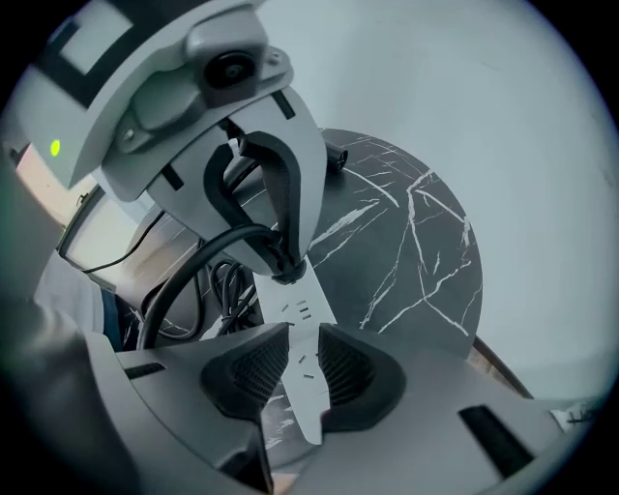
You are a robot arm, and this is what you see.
Who's farther from the camera here, the point at x=351, y=141 or the point at x=314, y=158? point at x=351, y=141
What is the depth value of the point at x=348, y=244 in cm? Just the number. 17.3
In this picture, how far from the camera is the white power strip seen at x=302, y=372 in cm? Just the number. 8.5
From where the camera stands, is the point at x=416, y=238 or the point at x=204, y=251 closer? point at x=204, y=251
Figure out whether the point at x=418, y=180 or the point at x=295, y=383 is nearer the camera. point at x=295, y=383
Using depth, how far is the white power strip seen at x=302, y=372 from the point at x=418, y=180 in cm? Just the number. 34.5
Distance between the point at x=351, y=141 and the point at x=314, y=158 please
Answer in cm. Just the number. 34.8
